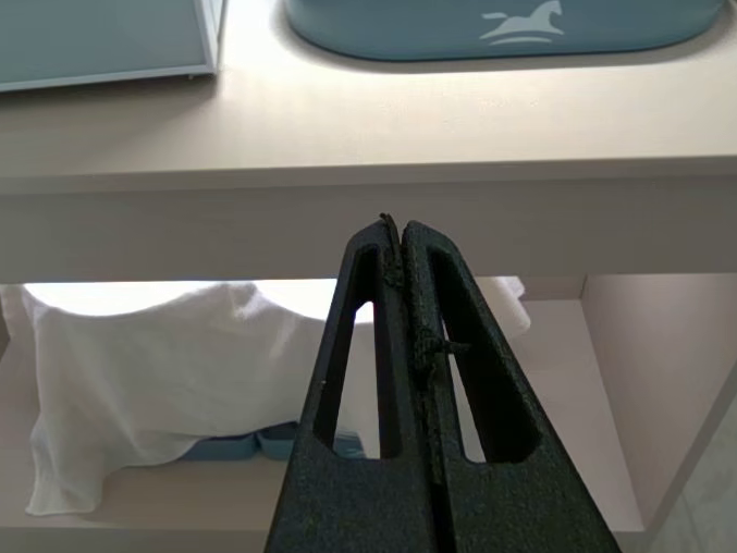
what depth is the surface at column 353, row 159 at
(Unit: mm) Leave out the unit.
427
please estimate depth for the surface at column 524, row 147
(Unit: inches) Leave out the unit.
17.0
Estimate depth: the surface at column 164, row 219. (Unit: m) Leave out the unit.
0.452
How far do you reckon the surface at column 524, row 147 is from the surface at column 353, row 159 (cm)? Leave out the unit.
10.3
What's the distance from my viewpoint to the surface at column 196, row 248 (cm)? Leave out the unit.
47.0
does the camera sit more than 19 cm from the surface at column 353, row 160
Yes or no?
Yes
